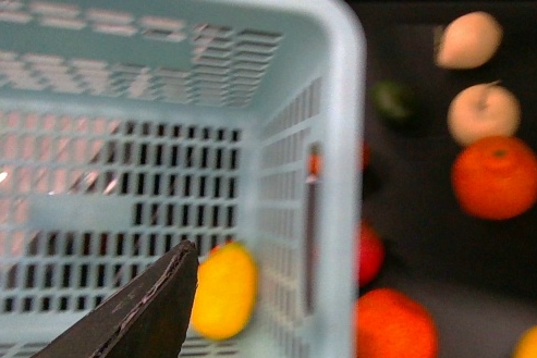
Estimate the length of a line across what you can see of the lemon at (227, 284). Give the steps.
Actual span ≈ 8.9 cm
Edge pixels: (219, 340), (234, 240)
Apparent span = √((234 - 219)² + (340 - 240)²) = 101 px
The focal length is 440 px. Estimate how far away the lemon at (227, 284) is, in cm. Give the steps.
Distance from the camera = focal length · actual span / apparent span = 440 · 8.9 / 101 = 38.8 cm
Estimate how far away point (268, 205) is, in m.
0.387
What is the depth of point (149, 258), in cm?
39.9
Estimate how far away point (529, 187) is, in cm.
46.8
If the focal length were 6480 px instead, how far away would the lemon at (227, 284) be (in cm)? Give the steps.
Distance from the camera = focal length · actual span / apparent span = 6480 · 8.9 / 101 = 571.0 cm
